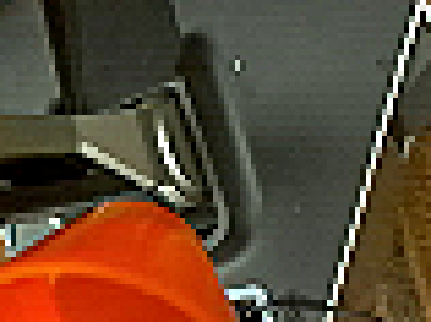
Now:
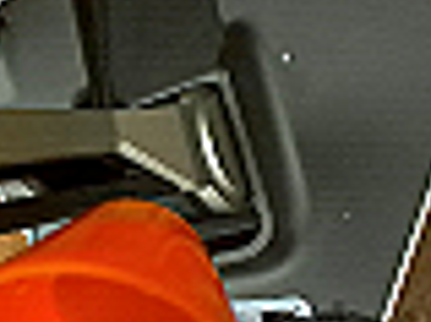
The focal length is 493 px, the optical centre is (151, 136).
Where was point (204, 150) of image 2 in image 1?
[160, 149]
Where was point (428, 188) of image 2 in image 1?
[363, 181]
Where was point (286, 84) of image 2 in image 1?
[237, 89]
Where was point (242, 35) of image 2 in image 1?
[197, 46]
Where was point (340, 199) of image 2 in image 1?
[291, 194]
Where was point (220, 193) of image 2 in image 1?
[178, 189]
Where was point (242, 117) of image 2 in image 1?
[199, 120]
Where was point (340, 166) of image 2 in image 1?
[287, 163]
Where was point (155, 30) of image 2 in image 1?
[122, 43]
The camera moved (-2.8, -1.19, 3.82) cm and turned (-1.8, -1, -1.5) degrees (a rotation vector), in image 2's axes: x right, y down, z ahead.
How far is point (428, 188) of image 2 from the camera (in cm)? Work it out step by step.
Same point in image 1: (363, 181)
Lens distortion: small
Without the rotation = (363, 181) rotated by (1.8, 1, 1.5) degrees = (372, 171)
Disparity in x = 372 - 428 = -56 px
Pixels from centre = 372 - 151 = 221 px
Depth = (focal length * move right - pixels from centre * move ahead) / disparity = (493 * (-2.8) - 221 * 3.82) / (-56) = (-1380.4 - 844.22) / (-56) = -2224.62 / (-56) = 39.7 cm
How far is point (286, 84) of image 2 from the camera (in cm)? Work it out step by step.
Same point in image 1: (237, 89)
Lens distortion: small
Without the rotation = (237, 89) rotated by (1.8, 1, 1.5) degrees = (248, 76)
Disparity in x = 248 - 286 = -38 px
Pixels from centre = 248 - 151 = 97 px
Depth = (focal length * move right - pixels from centre * move ahead) / disparity = (493 * (-2.8) - 97 * 3.82) / (-38) = (-1380.4 - 370.54) / (-38) = -1750.94 / (-38) = 46.1 cm
